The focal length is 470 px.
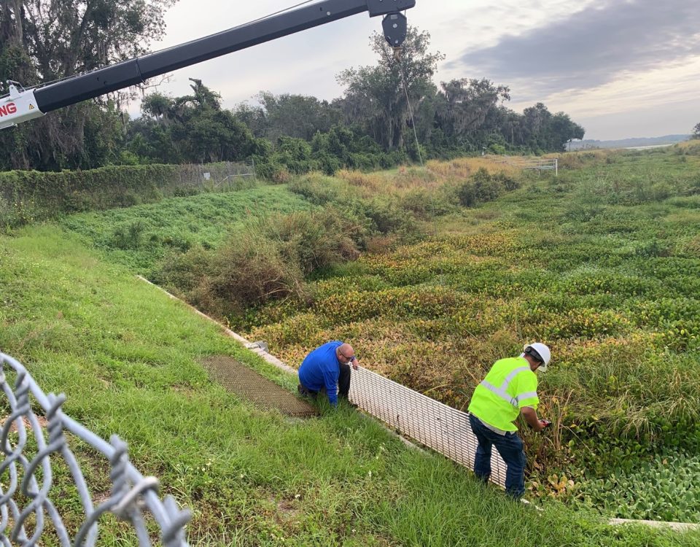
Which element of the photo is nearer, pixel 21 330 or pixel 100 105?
pixel 21 330

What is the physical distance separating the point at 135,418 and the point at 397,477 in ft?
7.54

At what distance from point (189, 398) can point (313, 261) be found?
7639mm

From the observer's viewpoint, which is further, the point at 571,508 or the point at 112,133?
the point at 112,133

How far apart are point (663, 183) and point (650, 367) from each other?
1768 centimetres

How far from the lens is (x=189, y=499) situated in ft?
10.7

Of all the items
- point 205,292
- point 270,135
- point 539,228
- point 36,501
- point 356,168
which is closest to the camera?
point 36,501

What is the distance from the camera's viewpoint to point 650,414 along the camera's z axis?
458 cm

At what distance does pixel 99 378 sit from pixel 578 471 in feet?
15.6

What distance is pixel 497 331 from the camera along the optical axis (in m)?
6.96

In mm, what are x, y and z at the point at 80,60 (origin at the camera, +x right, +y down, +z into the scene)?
(-11719, -9277, 20328)

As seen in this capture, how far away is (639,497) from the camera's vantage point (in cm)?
380

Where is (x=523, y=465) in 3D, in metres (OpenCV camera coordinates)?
(1.45, 1.60, 3.89)

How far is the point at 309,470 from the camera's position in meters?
3.80

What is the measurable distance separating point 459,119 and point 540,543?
6153 centimetres

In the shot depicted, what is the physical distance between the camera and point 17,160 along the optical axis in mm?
19938

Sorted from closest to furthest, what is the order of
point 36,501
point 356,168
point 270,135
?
point 36,501, point 356,168, point 270,135

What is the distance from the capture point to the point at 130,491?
0.80 m

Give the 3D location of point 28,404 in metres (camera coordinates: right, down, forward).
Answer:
(-0.81, 0.33, 1.18)

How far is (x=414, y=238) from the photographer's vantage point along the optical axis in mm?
15586

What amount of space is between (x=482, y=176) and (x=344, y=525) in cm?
2519

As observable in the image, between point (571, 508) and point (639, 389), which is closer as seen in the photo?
point (571, 508)

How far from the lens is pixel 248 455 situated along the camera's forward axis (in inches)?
149
